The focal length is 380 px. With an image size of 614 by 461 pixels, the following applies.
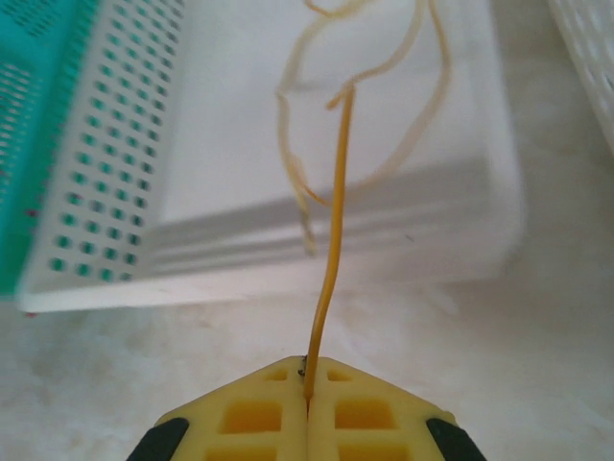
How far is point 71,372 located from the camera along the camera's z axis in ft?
0.992

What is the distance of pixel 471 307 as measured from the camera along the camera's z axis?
0.167m

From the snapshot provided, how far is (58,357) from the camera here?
0.318m

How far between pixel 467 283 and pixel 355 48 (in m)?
0.165

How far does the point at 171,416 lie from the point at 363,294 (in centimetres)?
13.9

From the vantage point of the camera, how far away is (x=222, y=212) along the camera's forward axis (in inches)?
10.33

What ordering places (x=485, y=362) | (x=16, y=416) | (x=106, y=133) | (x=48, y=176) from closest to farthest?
(x=485, y=362)
(x=48, y=176)
(x=106, y=133)
(x=16, y=416)

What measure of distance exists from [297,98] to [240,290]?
16.8 cm

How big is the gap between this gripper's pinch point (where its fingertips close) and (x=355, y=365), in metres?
0.100

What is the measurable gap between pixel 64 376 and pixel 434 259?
1.073 feet

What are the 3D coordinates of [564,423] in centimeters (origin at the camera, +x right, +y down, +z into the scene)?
(9.6, 7.0, 13.9)

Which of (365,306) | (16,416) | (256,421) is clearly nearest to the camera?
(256,421)

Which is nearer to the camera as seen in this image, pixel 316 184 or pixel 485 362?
pixel 485 362

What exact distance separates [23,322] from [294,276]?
373mm

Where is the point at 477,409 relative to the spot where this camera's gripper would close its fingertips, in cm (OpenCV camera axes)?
(7.0, 3.7, 6.1)

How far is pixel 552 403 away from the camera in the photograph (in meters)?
0.143

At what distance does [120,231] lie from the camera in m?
0.264

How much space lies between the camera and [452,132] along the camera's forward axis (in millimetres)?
192

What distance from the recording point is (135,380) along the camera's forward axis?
262 millimetres

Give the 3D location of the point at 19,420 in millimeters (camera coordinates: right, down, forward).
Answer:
(-246, 158, 319)

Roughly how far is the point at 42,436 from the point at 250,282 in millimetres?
290

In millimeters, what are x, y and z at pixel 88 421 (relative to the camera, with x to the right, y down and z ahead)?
(-161, 137, 274)

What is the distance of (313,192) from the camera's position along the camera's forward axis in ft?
0.746

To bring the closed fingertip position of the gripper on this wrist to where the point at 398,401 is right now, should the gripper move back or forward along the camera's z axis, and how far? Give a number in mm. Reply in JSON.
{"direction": "back", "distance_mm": 25}

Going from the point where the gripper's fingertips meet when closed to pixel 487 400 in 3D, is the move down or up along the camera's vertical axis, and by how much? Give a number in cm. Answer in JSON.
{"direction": "down", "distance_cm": 3.3}

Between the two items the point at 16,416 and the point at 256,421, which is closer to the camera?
the point at 256,421

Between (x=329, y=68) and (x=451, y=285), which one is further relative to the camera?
(x=329, y=68)
